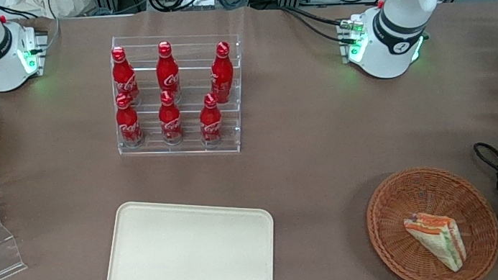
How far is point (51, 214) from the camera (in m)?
1.150
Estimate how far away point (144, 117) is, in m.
1.238
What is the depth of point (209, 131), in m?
1.138
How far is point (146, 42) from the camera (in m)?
1.311
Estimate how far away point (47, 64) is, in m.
1.325
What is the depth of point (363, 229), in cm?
109.5
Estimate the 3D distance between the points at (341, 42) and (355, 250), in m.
0.600
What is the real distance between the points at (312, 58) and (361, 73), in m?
0.136
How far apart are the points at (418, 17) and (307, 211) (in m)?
0.502
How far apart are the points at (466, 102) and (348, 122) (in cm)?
30.8
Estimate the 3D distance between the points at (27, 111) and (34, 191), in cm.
24.4
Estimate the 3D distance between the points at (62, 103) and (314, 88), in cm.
68.1
